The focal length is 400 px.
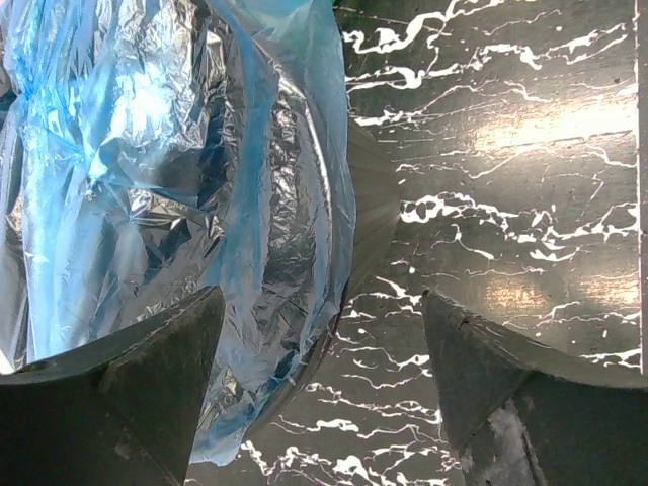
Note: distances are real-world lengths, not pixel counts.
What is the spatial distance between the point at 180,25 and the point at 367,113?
10.89 inches

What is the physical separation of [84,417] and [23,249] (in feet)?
0.585

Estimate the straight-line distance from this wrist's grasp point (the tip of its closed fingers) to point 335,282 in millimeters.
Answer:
9

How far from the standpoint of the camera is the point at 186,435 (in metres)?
0.113

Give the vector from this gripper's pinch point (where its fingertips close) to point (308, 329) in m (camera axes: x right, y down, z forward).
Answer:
(-0.005, 0.014, 0.009)

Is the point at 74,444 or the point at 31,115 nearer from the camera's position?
the point at 74,444

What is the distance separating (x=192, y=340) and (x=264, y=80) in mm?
94

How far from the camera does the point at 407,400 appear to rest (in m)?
0.435

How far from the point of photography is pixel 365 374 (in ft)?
1.472

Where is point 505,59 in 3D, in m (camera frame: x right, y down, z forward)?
(0.162, -0.168, 0.351)

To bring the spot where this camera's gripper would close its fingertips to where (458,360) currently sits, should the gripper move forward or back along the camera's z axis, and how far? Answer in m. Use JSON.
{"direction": "back", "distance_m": 0.041}

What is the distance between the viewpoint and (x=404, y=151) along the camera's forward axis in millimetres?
395

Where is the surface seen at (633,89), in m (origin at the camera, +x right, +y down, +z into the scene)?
(0.254, -0.130, 0.322)

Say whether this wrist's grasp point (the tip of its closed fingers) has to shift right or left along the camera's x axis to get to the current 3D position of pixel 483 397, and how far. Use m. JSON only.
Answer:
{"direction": "right", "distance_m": 0.039}

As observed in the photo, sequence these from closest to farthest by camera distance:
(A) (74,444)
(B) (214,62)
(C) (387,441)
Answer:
(A) (74,444) → (B) (214,62) → (C) (387,441)

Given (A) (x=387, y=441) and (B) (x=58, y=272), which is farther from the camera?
(A) (x=387, y=441)

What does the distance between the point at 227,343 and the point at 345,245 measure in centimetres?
7.4

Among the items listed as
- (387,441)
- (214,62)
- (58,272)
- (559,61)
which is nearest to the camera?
(214,62)

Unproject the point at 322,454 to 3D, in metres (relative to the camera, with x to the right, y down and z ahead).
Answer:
(-0.004, 0.257, 0.486)

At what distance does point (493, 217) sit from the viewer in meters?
0.375

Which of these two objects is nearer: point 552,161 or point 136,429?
point 136,429

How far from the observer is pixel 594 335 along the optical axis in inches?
14.15

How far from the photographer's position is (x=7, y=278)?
0.699 feet

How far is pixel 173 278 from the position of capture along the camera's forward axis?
7.31 inches

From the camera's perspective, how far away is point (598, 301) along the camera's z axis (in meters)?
0.354

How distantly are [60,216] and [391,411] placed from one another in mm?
384

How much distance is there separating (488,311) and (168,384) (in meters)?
0.354
